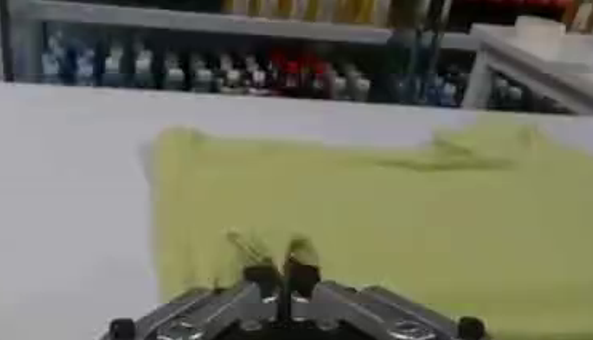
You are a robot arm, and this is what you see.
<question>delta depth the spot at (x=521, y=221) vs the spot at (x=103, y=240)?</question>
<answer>10.8cm</answer>
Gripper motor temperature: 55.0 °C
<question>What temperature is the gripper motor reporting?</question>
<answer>The gripper motor is reporting 55.0 °C.</answer>
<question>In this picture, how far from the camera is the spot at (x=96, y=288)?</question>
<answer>29.5cm</answer>
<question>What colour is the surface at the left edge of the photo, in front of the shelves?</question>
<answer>The surface is white.</answer>
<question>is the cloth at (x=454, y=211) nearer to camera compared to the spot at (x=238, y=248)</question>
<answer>no</answer>
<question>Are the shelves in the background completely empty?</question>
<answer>No, the shelves in the background are filled with rows of bottle-like items.</answer>
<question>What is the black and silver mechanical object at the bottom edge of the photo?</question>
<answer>It is the gripper, with its two jaws close together.</answer>
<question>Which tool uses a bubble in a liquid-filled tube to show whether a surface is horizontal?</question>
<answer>A spirit level</answer>
